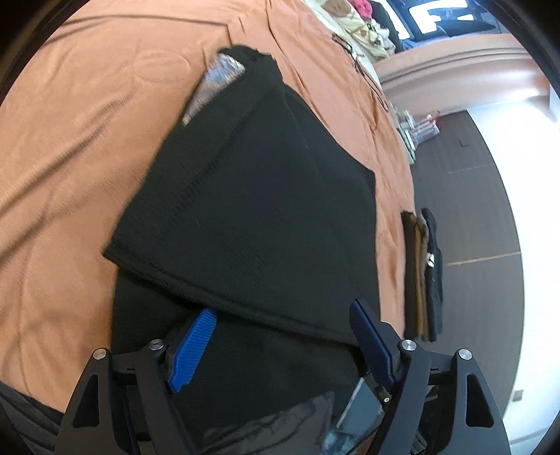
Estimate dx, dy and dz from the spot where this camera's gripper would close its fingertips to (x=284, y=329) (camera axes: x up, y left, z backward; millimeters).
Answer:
(-26, -3, -12)

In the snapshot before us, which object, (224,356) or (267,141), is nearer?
(224,356)

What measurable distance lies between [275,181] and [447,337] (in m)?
1.548

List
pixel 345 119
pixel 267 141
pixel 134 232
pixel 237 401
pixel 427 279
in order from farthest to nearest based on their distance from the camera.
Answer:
pixel 427 279 → pixel 345 119 → pixel 267 141 → pixel 237 401 → pixel 134 232

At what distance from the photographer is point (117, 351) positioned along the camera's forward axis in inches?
3.04

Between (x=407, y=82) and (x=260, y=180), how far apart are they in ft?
5.716

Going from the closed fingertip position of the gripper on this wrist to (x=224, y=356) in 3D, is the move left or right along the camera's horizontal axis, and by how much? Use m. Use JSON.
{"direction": "left", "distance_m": 0.035}

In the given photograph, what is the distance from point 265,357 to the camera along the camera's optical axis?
0.450 feet

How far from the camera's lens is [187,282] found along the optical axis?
10.1 cm

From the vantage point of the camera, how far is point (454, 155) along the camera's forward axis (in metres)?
1.201

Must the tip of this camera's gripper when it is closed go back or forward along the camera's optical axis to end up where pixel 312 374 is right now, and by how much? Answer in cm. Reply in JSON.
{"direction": "forward", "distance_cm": 3.1}

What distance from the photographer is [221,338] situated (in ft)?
0.394

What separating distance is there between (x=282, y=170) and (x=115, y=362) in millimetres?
161

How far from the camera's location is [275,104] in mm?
165

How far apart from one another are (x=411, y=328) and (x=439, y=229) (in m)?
1.179

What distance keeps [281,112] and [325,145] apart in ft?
0.301

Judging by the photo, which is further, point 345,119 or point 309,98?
point 345,119

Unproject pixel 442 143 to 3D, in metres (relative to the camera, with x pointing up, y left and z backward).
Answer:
(0.821, -1.339, -1.288)

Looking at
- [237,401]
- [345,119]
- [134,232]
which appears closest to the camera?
[134,232]

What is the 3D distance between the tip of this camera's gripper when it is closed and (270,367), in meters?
0.057

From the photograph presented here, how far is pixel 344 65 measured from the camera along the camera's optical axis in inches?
16.54

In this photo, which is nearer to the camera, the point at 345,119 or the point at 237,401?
the point at 237,401

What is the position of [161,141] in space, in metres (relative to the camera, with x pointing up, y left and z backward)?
(0.068, 0.081, -0.118)

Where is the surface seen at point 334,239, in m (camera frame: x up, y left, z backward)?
(0.002, -0.050, -0.200)

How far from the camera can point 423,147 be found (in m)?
1.415

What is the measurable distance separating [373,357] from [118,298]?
0.125m

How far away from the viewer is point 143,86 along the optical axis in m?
0.104
